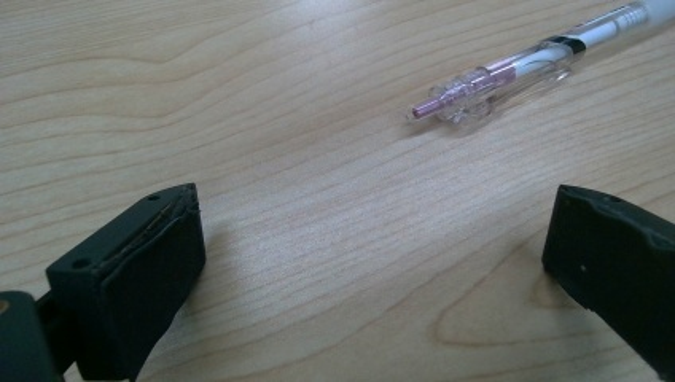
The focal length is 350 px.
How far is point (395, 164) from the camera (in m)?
0.108
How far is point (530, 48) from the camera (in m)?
0.115
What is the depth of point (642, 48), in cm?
12.7
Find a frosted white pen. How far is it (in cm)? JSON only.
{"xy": [462, 99], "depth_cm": 10.7}
